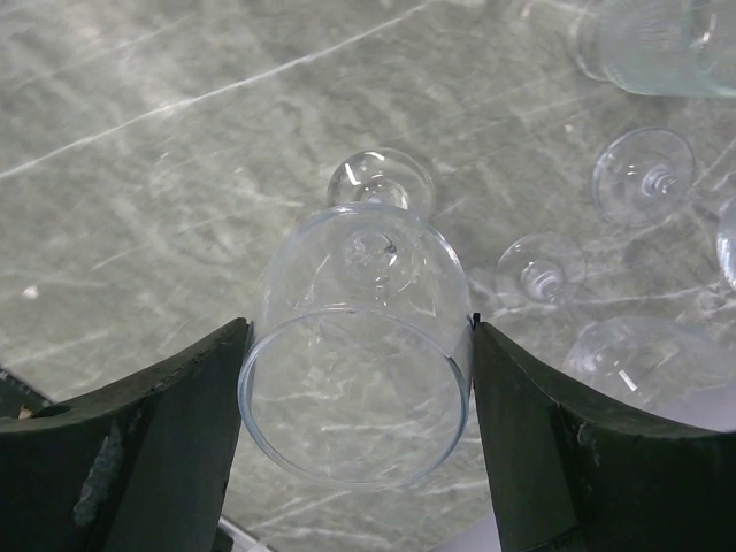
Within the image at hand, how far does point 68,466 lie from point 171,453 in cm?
3.1

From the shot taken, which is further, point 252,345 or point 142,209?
point 142,209

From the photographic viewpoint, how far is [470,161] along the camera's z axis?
0.991 ft

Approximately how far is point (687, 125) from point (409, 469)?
30.0cm

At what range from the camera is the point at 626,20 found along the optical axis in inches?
10.61

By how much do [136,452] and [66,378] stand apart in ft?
1.152

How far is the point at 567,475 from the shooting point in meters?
0.071

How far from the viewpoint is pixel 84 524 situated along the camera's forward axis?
6.8 cm

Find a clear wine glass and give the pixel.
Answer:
(345,288)

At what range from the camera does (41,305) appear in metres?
0.329

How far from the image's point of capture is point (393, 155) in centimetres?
29.8

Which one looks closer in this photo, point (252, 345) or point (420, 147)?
point (252, 345)

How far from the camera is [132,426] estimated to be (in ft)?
0.249

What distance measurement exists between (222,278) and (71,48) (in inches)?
6.51

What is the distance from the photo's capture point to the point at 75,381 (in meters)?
0.357

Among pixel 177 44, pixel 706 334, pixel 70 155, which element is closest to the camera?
pixel 177 44

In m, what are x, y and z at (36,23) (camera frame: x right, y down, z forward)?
(-0.196, -0.144, 0.258)

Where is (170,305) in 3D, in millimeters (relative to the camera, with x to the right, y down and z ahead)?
(-153, 23, 334)
